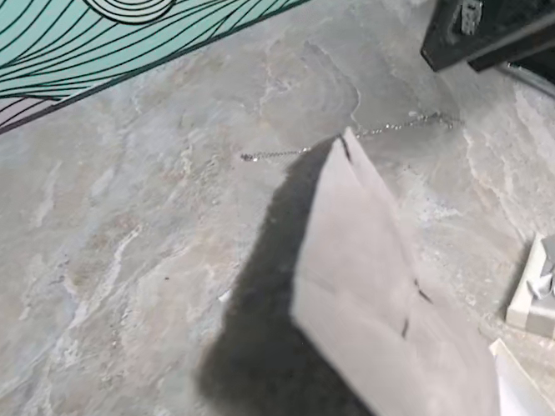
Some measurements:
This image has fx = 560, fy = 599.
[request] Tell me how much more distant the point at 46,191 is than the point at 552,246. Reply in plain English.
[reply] That's about 186 millimetres.
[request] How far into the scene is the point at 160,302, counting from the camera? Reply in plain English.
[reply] About 464 millimetres from the camera.
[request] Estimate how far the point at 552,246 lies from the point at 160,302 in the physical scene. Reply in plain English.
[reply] About 294 millimetres apart.
